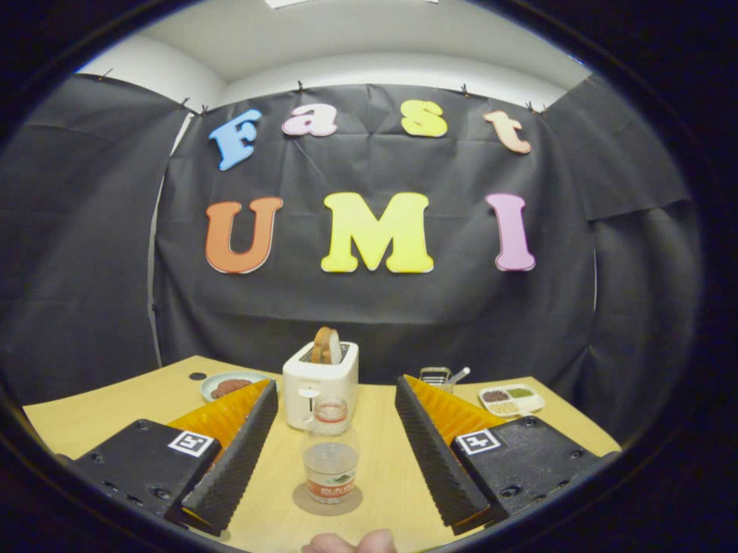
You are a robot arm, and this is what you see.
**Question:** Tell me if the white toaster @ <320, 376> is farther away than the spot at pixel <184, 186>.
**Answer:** nope

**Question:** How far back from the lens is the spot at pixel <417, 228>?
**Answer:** About 74.1 cm.

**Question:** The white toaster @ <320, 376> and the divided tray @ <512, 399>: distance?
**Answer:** About 45.8 cm apart.

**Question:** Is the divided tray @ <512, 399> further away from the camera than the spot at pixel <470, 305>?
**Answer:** nope

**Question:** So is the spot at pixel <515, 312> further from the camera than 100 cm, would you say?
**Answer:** nope

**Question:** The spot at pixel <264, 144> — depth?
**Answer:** 85.7 cm or so.

